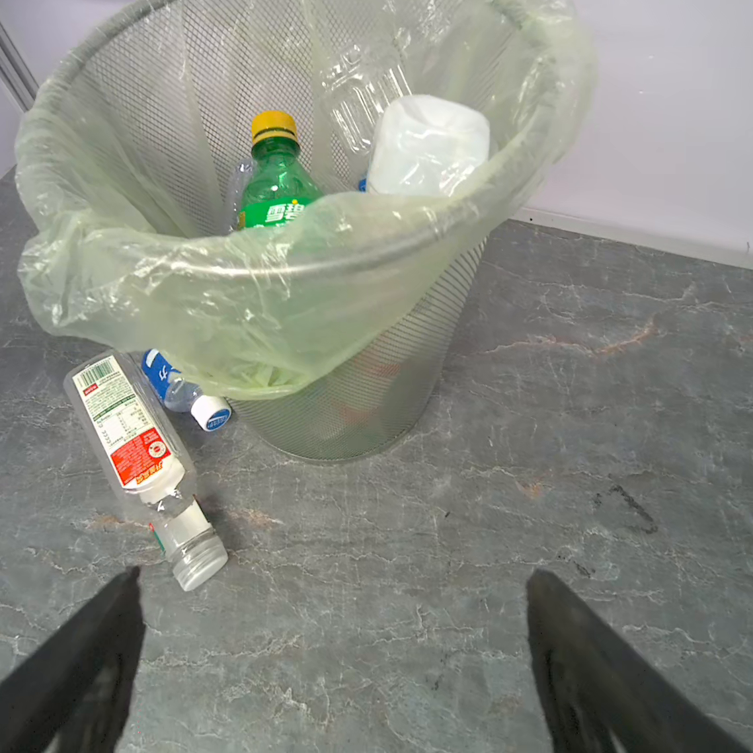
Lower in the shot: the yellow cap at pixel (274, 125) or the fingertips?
the fingertips

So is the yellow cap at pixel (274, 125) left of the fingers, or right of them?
left

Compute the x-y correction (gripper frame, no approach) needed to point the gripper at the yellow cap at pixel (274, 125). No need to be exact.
left 4 cm / up 8 cm

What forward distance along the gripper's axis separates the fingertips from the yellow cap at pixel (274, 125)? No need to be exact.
25 cm

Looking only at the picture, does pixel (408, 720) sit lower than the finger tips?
yes

